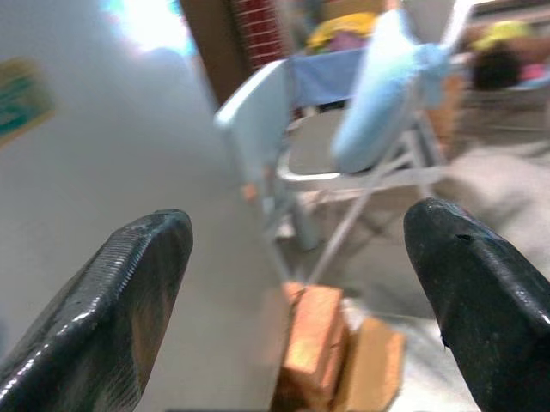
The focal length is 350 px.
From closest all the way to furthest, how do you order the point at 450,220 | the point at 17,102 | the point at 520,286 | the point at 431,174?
the point at 520,286 → the point at 450,220 → the point at 17,102 → the point at 431,174

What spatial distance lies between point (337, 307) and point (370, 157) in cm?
37.0

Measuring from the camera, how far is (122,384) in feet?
0.21

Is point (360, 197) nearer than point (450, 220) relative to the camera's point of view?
No

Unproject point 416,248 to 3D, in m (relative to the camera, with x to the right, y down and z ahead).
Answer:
(0.039, 0.012, 0.095)

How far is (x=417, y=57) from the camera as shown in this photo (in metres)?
0.67

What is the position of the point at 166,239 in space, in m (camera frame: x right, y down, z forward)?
(-0.026, 0.008, 0.082)

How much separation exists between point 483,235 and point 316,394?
0.86 meters

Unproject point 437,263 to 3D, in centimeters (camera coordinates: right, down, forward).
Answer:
(3.9, 1.5, 8.3)

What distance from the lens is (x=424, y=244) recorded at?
3.55 inches

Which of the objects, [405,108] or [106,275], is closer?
[106,275]

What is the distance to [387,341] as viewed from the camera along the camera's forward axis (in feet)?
2.91

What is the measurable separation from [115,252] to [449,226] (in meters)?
0.07

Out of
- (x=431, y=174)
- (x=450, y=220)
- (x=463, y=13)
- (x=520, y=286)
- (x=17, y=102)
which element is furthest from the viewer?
(x=431, y=174)

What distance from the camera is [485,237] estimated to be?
0.238ft

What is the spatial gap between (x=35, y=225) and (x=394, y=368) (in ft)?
2.77

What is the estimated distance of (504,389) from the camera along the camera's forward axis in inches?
2.49

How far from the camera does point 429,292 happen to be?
88 millimetres

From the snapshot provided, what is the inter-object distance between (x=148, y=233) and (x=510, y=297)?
0.235 ft

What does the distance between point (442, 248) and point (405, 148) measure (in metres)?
0.76

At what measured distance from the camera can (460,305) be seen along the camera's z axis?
0.07 metres

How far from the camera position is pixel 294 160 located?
3.187 feet

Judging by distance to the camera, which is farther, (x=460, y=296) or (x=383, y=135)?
(x=383, y=135)
